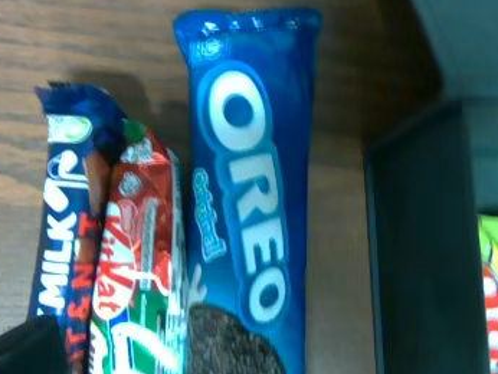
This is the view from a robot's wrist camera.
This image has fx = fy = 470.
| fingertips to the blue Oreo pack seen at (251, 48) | 0.4in left / 1.5in up / 4.1in forward |
